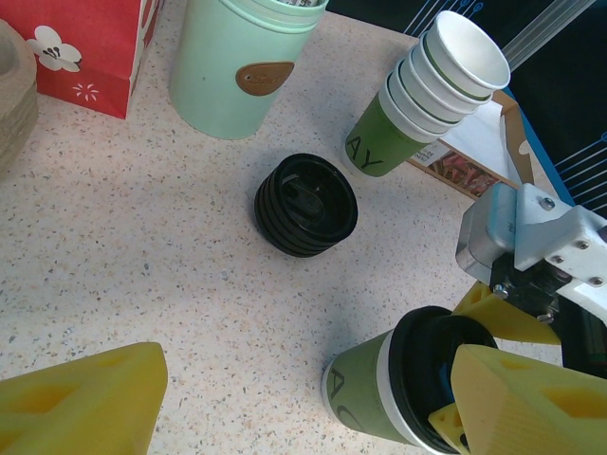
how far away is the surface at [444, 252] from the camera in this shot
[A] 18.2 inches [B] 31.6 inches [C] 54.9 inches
A
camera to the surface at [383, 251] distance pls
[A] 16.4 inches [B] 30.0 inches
A
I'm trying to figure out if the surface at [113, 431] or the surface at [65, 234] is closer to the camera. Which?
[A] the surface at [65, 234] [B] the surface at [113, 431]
B
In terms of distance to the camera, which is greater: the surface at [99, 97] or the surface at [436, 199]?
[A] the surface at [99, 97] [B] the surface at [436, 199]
B
